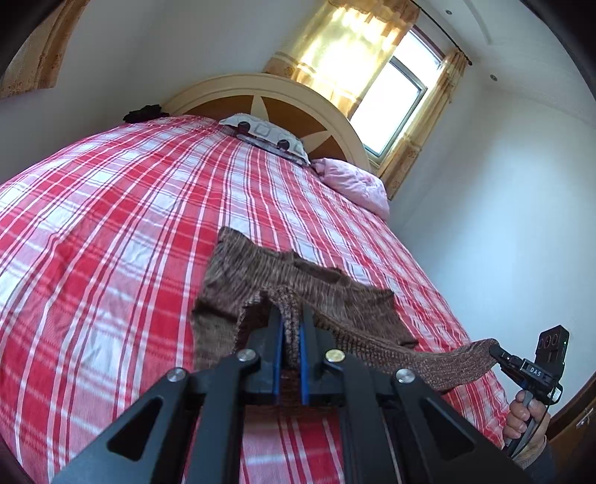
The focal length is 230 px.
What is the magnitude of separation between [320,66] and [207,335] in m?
1.85

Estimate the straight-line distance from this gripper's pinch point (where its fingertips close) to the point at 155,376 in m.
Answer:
0.15

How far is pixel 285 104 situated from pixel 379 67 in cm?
85.2

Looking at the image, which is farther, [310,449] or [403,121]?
[403,121]

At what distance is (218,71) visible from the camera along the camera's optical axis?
4.009 ft

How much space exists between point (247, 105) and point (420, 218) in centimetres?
183.6

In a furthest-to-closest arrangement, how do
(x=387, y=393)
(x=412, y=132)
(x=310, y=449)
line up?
(x=412, y=132) > (x=310, y=449) > (x=387, y=393)

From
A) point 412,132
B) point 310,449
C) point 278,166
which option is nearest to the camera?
point 310,449

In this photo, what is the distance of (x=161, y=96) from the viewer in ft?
4.02

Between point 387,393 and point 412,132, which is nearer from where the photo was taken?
point 387,393

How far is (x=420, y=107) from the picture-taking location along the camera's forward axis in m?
1.43

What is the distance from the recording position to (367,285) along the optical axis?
56.5 cm

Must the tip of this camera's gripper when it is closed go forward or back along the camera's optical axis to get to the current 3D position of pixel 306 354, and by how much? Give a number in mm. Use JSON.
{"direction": "back", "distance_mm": 47}

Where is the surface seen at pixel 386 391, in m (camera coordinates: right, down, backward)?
(0.033, 0.048, -0.064)

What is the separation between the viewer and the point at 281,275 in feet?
1.22

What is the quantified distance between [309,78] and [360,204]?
1042 millimetres

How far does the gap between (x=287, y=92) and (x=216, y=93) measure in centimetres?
51.8

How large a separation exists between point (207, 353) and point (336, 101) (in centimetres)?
185.6

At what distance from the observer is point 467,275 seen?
1.35m

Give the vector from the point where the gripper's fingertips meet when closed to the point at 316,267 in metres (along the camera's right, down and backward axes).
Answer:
(0.049, -0.007, -0.321)

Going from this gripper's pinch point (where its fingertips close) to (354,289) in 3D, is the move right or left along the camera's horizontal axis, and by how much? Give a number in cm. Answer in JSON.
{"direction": "right", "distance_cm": 13.7}

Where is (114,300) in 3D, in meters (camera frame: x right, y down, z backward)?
(-0.196, 0.051, -0.193)

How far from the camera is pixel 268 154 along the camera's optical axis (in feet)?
4.04

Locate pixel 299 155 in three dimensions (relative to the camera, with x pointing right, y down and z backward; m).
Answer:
(0.048, -0.620, -1.350)

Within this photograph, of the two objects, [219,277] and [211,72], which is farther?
[211,72]

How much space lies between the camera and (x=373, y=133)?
5.558 ft

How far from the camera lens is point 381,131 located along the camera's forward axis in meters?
1.69
